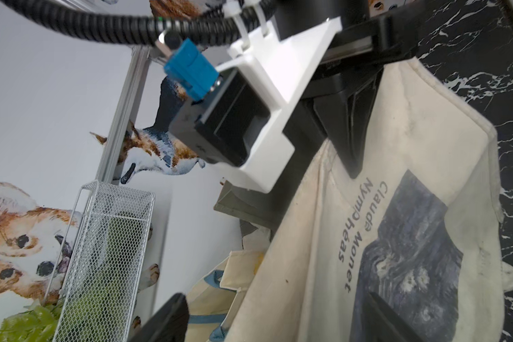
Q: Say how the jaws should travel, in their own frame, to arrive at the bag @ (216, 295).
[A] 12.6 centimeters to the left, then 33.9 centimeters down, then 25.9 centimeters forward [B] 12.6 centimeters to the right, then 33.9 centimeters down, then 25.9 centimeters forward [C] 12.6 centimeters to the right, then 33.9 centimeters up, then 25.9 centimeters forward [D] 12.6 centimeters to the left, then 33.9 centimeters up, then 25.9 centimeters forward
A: A
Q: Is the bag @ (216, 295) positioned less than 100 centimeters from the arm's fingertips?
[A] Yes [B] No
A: A
